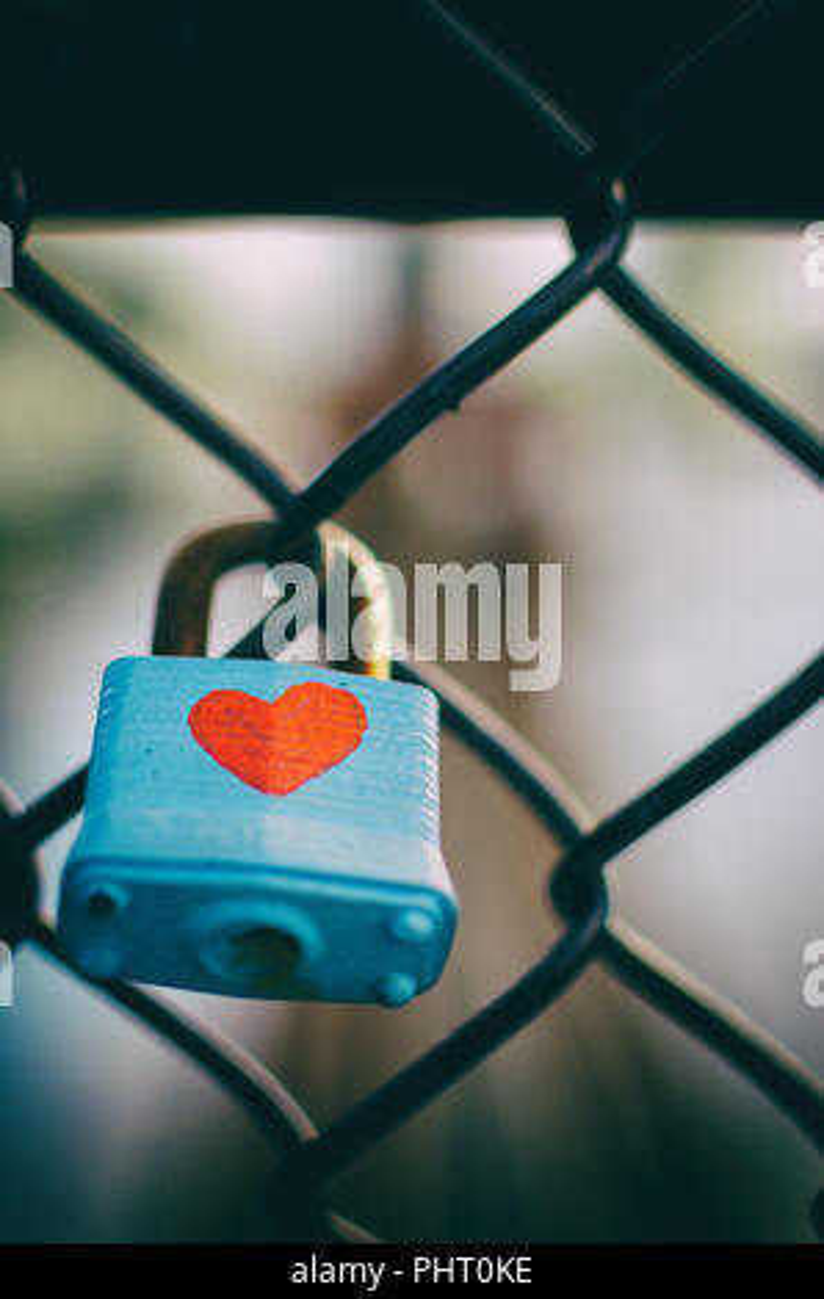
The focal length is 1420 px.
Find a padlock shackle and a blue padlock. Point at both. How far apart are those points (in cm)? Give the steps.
Padlock shackle: pixel (239, 554), depth ≈ 18.2 cm
Blue padlock: pixel (261, 833), depth ≈ 14.4 cm
Offset across the image ≈ 3.2 cm
Depth offset = 18.2 − 14.4 = 3.8 cm
Total distance = √(offset across the image² + depth offset²) = √(3.2² + 3.8²) = 5.0 cm
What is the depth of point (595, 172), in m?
0.171
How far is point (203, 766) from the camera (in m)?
0.151
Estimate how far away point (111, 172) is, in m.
0.179
